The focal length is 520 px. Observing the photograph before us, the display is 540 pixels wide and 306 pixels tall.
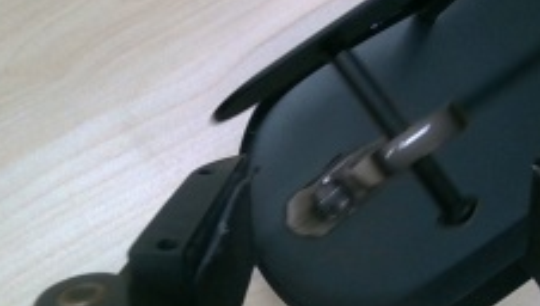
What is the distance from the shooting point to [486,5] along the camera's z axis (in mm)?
276

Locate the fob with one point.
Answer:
(373, 166)

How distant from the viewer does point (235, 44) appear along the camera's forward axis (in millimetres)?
280

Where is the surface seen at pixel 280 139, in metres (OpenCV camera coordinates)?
(0.006, -0.007, 0.273)

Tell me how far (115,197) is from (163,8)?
0.101 meters

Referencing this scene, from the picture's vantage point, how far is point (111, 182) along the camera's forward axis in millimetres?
274

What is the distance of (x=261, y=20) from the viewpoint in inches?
11.07

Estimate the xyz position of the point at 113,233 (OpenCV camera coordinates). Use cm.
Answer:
(-7.7, 4.0, 27.2)

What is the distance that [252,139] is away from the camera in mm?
273

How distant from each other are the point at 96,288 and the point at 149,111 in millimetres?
214

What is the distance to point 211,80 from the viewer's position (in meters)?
0.279

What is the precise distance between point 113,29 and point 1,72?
0.192 feet

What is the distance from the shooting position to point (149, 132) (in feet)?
0.908

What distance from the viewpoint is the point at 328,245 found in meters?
0.269

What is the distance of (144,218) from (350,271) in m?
0.108
